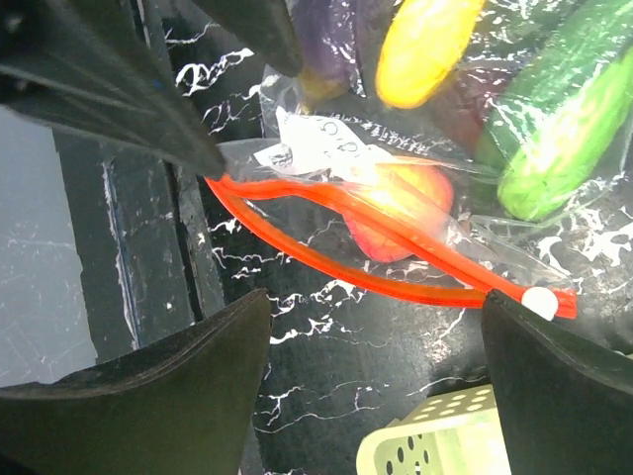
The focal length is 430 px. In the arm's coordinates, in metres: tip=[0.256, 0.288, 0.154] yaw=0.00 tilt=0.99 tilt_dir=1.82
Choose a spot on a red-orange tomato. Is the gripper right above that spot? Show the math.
Red-orange tomato: pixel (409, 195)
Spot straight below the gripper: (436, 287)
Offset right in the image ≈ -0.009 m
Offset up in the image ≈ 0.050 m
Image right, in the arm's axes = (cos(yaw), sin(yaw)) = (cos(0.00), sin(0.00)) = (1.000, 0.000)
Image up, in the arm's axes = (-sin(yaw), cos(yaw)) = (0.000, 1.000)
Move = offset right · image right + offset up · image up = -0.009 · (1.000, 0.000) + 0.050 · (0.000, 1.000) = (-0.009, 0.050) m
Goal = tip + move = (0.256, 0.288) + (-0.009, 0.050) = (0.247, 0.338) m
Length of the move = √((-0.009)² + 0.050²) = 0.051 m
Lined up (within 0.02 m)? 0.051 ≥ 0.02, so no
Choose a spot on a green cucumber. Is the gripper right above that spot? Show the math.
Green cucumber: pixel (562, 109)
Spot straight below the gripper: (436, 287)
Offset right in the image ≈ 0.068 m
Offset up in the image ≈ 0.089 m
Image right, in the arm's axes = (cos(yaw), sin(yaw)) = (cos(0.00), sin(0.00)) = (1.000, 0.000)
Image up, in the arm's axes = (-sin(yaw), cos(yaw)) = (0.000, 1.000)
Move = offset right · image right + offset up · image up = 0.068 · (1.000, 0.000) + 0.089 · (0.000, 1.000) = (0.068, 0.089) m
Goal = tip + move = (0.256, 0.288) + (0.068, 0.089) = (0.324, 0.377) m
Length of the move = √(0.068² + 0.089²) = 0.112 m
Lined up (within 0.02 m)? 0.112 ≥ 0.02, so no
